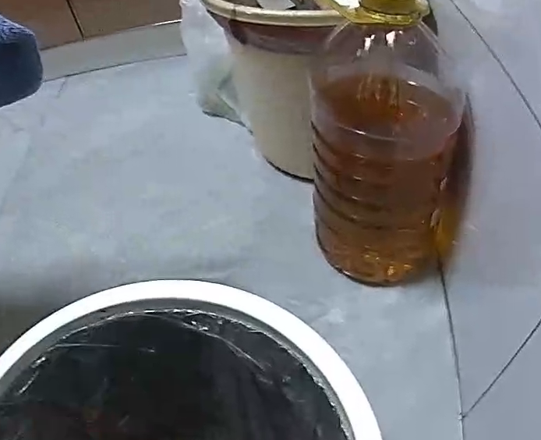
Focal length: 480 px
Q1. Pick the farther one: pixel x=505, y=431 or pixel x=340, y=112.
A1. pixel x=340, y=112

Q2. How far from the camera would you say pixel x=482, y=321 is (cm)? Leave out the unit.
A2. 42.6

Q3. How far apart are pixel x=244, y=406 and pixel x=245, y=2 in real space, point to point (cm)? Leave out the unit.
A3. 47.1

